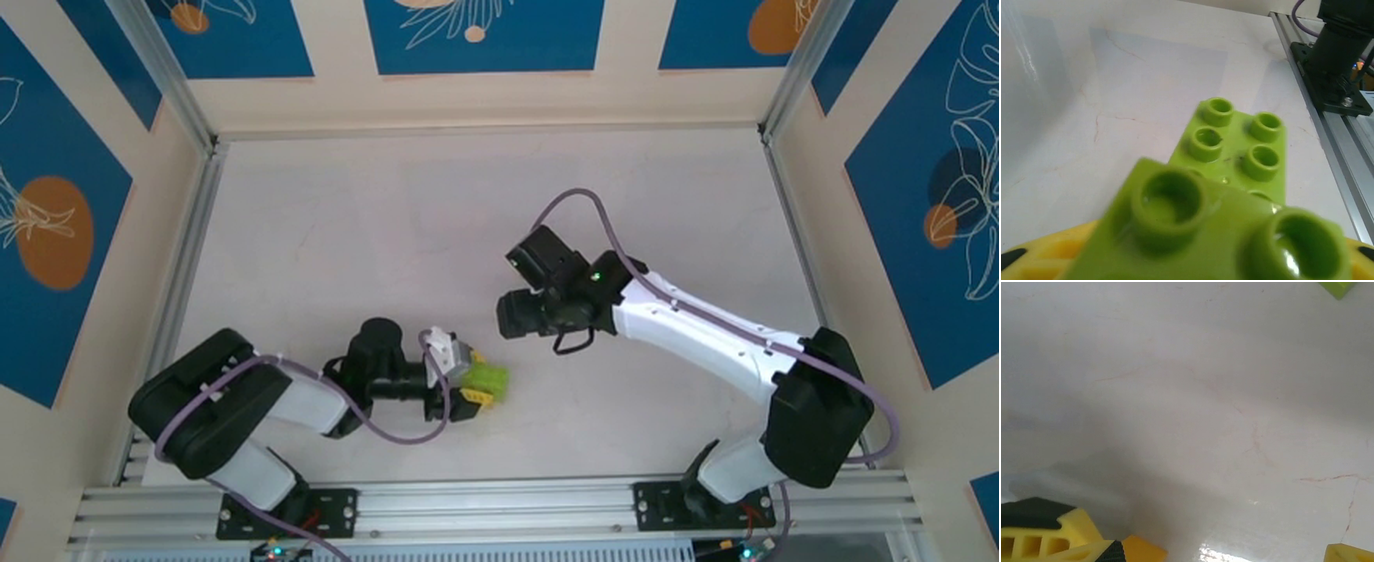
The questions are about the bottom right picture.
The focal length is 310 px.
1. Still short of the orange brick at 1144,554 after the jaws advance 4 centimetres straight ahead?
Yes.
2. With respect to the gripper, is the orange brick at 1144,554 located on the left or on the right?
Left.
